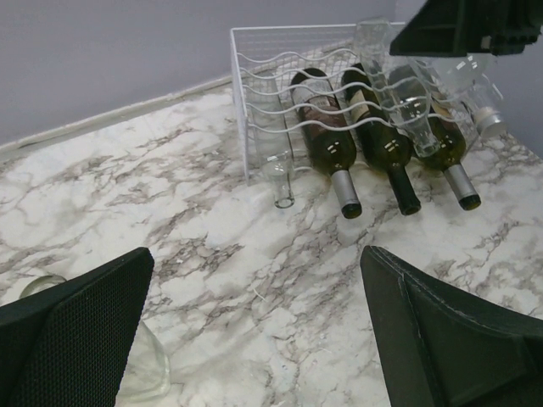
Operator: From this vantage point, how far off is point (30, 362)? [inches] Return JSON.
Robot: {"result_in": 2.9}
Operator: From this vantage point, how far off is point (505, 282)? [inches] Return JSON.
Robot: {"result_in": 20.2}
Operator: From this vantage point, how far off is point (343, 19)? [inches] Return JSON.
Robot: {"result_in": 31.7}
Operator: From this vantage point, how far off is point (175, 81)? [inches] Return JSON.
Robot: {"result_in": 27.6}
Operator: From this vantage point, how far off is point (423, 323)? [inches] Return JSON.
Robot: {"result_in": 3.6}
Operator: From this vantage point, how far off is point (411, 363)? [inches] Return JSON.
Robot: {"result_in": 3.9}
